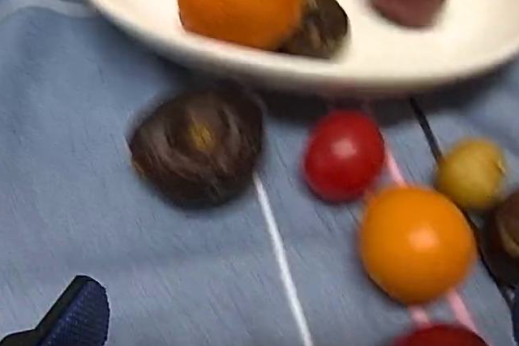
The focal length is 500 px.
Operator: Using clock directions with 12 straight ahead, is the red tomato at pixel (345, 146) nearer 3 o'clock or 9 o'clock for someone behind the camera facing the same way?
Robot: 3 o'clock
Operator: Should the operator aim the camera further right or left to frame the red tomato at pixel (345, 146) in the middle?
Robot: right
